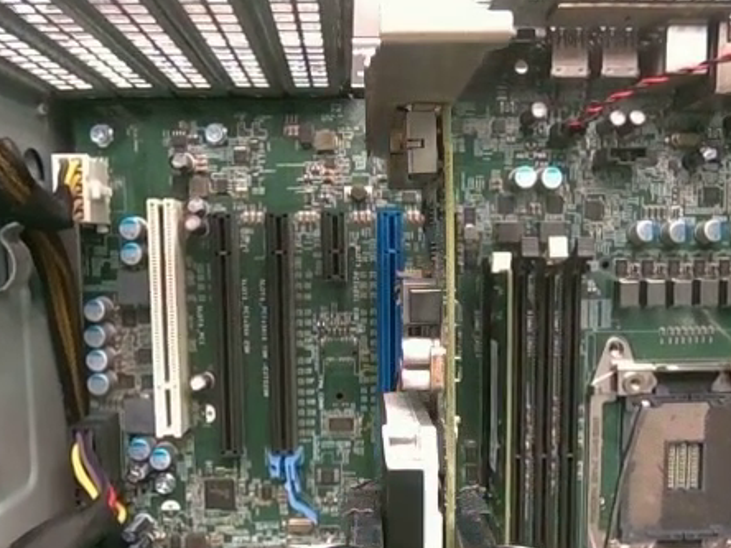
Question: Next: the point at (x=20, y=385) or the gpu at (x=414, y=506), which is closer to the camera?
Answer: The gpu at (x=414, y=506).

Question: What's the depth to the point at (x=692, y=496)? (in centimetres) Round it.
Answer: 25 cm.

Question: Distance of the point at (x=232, y=239) from the lens? (in centimetres) Round it.
Answer: 24 cm.

Question: Can you measure the gpu at (x=414, y=506) to the point at (x=232, y=239)? (in centimetres) Round it.
Answer: 14 cm.

Question: Along the viewing direction, how far away is the point at (x=478, y=316)? (in centimetres) Round it.
Answer: 25 cm.

